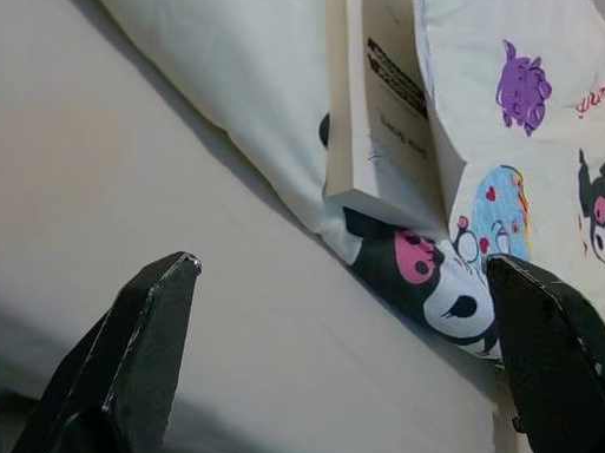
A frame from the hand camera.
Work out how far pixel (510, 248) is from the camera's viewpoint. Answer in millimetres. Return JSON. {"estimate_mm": 404}
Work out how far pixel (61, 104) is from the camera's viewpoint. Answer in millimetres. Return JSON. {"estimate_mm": 181}
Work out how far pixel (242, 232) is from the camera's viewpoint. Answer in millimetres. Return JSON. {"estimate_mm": 235}
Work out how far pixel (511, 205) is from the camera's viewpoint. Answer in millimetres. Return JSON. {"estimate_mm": 429}
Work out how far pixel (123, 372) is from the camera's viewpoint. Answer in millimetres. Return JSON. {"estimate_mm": 72}
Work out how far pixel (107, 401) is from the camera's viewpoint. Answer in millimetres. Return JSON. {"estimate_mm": 67}
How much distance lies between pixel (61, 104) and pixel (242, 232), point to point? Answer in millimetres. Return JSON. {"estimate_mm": 96}
